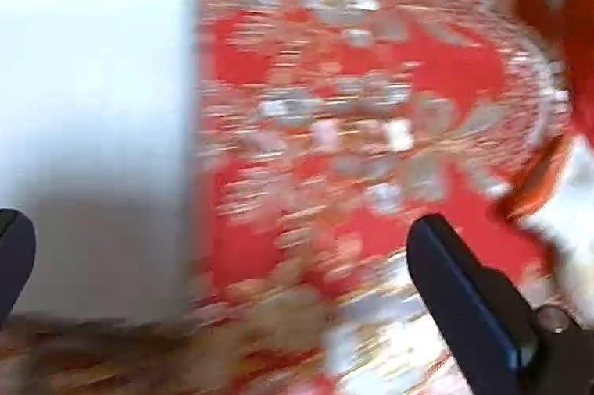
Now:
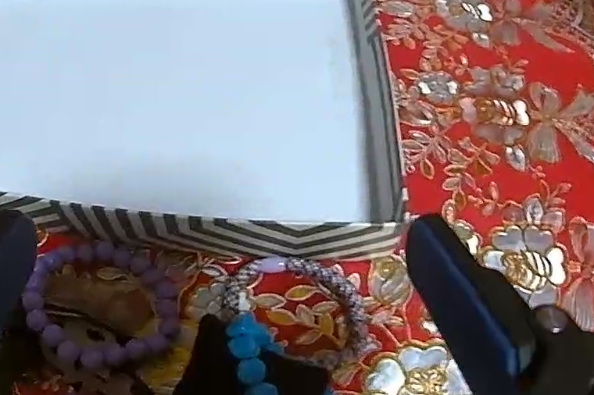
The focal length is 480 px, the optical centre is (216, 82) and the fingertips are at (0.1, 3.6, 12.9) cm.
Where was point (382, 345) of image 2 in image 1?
out of view
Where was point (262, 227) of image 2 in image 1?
[38, 317]
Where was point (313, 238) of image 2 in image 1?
[87, 330]
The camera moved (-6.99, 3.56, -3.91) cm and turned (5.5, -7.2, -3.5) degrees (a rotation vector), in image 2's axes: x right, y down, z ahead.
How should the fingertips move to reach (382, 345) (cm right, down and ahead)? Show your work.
In image 1: out of view, so can't triangulate
Depth by eye ≈ 17.0 cm
Right of the camera ≈ 6.9 cm
Down from the camera ≈ 11.0 cm
Offset = (right, down, depth) - fingertips = (6.9, 11.0, 17.0) - (0.1, 3.6, 12.9) = (6.8, 7.4, 4.1) cm
If I closed now, would that point be between the fingertips? no
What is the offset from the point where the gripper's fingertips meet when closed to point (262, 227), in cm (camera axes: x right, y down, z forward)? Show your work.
In image 1: (38, 317)
Lens distortion: too large to triangulate
Depth by eye ≈ 18.3 cm
Right of the camera ≈ 1.8 cm
Down from the camera ≈ 5.7 cm
Offset = (right, down, depth) - fingertips = (1.8, 5.7, 18.3) - (0.1, 3.6, 12.9) = (1.7, 2.1, 5.4) cm
If I closed now, would that point be between the fingertips? no
